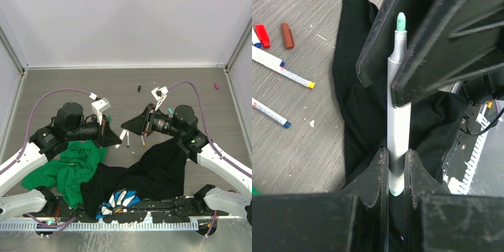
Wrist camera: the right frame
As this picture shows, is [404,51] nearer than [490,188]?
Yes

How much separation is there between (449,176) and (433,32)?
395 mm

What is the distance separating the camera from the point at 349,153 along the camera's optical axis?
1.213ft

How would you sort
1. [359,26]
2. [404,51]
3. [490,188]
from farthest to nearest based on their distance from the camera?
[490,188], [359,26], [404,51]

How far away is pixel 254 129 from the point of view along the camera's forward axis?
0.334m

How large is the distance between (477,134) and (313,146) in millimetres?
338

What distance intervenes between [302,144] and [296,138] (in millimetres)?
13

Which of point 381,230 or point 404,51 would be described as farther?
point 404,51

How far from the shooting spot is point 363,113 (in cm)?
38.6

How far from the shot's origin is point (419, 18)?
0.114 metres

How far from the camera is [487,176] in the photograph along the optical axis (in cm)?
48.3

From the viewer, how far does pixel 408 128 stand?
12.5 cm

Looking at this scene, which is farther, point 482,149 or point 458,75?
point 482,149

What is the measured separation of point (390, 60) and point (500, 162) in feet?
1.636

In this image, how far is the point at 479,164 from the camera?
480 millimetres

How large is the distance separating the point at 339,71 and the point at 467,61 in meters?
0.301

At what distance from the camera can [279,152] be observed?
1.115 feet

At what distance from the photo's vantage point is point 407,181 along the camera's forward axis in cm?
9.3

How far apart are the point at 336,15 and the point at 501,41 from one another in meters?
0.369

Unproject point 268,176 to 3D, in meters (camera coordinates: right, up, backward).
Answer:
(-0.149, -0.068, -0.328)

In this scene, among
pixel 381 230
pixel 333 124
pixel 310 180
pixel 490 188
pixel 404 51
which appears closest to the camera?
pixel 381 230

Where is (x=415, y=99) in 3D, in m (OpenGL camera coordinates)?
(0.017, 0.012, -0.105)

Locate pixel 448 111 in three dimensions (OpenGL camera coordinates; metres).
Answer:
(0.122, 0.025, -0.391)
